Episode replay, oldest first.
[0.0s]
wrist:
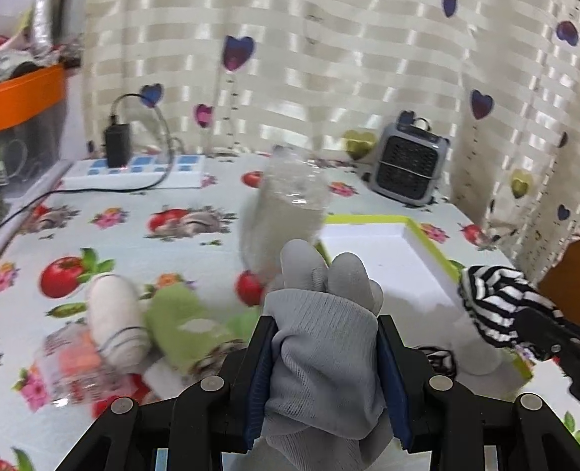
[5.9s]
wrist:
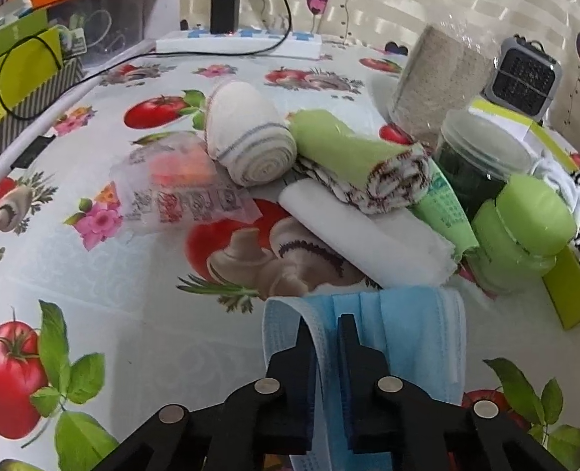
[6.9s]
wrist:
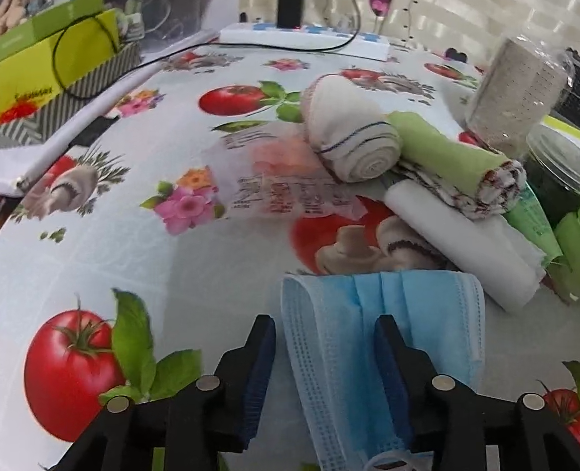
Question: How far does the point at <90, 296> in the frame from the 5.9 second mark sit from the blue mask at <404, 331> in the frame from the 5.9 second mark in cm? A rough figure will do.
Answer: 16

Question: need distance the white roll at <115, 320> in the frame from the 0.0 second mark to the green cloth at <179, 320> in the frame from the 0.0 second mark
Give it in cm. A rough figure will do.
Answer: 5

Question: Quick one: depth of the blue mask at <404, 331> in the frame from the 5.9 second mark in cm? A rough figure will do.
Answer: 11

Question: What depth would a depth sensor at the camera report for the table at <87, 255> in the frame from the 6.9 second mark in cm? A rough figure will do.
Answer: 15

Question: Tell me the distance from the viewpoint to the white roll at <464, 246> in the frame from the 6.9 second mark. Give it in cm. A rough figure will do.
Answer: 14

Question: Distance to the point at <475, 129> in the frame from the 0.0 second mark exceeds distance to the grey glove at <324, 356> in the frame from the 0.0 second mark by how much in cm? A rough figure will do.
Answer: 47

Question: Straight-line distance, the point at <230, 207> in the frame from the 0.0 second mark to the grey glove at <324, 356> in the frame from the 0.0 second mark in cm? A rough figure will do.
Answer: 37

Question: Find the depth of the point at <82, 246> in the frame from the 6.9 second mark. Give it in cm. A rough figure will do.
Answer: 16

